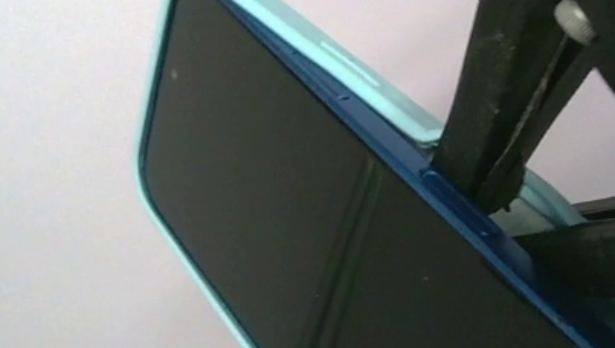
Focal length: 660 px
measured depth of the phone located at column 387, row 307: 12.6 centimetres.
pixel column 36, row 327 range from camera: 41.9 centimetres.
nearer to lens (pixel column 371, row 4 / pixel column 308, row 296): Pixel column 308, row 296.
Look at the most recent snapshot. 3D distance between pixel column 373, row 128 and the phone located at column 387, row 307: 3.4 centimetres.
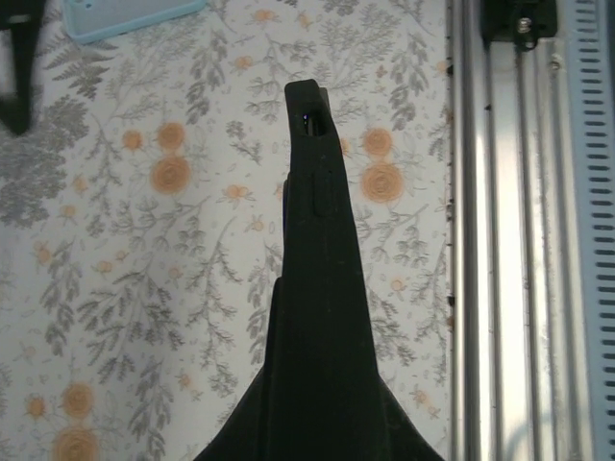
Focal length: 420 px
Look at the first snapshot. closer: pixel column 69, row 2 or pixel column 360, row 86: Pixel column 360, row 86.
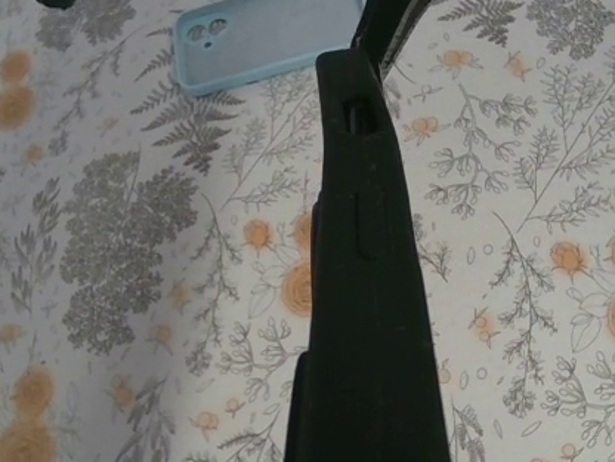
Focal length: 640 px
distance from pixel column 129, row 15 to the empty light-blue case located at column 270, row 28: 13.0 centimetres.
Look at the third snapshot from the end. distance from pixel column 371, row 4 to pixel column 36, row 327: 27.4 centimetres.
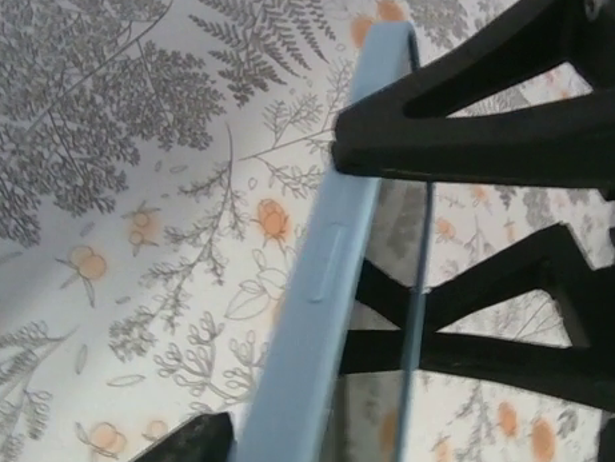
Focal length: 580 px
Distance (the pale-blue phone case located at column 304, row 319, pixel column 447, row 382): 27.1 centimetres.
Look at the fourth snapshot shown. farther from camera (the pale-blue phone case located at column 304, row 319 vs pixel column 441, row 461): Pixel column 441, row 461.
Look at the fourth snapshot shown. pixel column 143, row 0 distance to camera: 30.7 centimetres.
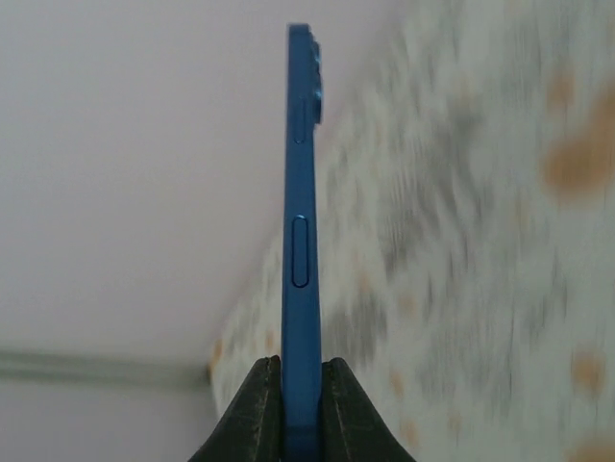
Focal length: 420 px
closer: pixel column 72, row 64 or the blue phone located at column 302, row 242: The blue phone located at column 302, row 242.
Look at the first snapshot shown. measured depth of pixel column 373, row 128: 12.3 centimetres.
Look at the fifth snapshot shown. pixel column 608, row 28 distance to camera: 25.8 centimetres.
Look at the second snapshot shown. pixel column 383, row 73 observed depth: 41.3 centimetres.
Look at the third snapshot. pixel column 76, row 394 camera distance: 43.2 centimetres.
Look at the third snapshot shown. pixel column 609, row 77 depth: 42.4 centimetres.
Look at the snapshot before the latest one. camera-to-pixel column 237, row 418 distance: 26.1 centimetres.
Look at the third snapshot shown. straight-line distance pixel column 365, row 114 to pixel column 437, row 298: 29.7 centimetres.
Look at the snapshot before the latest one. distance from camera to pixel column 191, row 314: 26.6 centimetres.
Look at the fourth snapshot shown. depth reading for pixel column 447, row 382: 34.1 centimetres.
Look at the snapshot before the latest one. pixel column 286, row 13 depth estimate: 36.3 centimetres.
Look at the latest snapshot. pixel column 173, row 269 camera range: 53.6 centimetres.
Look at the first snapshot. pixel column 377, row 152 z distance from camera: 12.0 centimetres.
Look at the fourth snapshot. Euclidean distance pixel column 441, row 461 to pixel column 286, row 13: 28.2 centimetres.
